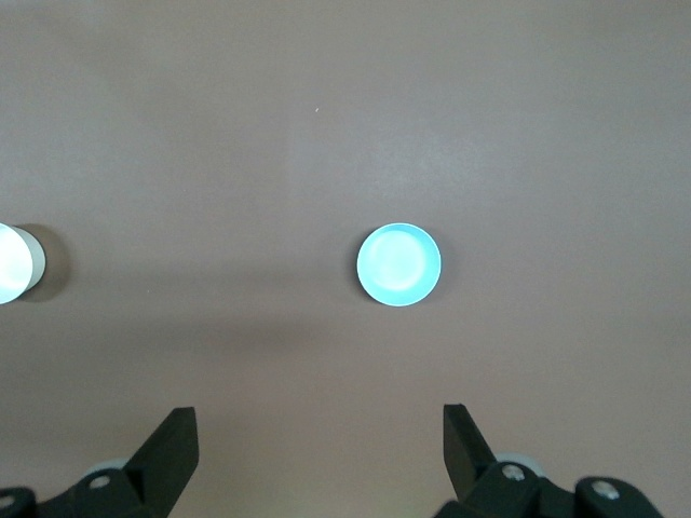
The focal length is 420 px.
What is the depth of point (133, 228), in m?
0.631
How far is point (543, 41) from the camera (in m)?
0.603
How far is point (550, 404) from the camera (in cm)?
67.7
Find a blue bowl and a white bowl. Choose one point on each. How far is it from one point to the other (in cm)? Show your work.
Blue bowl: at (400, 264), depth: about 63.6 cm
White bowl: at (12, 264), depth: about 59.5 cm
Difference in the image plane: about 56.2 cm
Depth difference = 63.6 - 59.5 = 4.1 cm
Total distance = sqrt(difference in the image plane^2 + depth difference^2) = sqrt(56.2^2 + 4.1^2) = 56.3 cm
